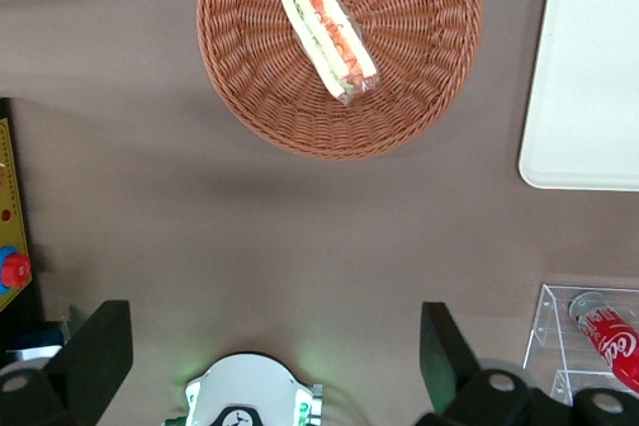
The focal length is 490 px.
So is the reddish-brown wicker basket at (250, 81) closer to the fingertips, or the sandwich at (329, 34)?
the sandwich
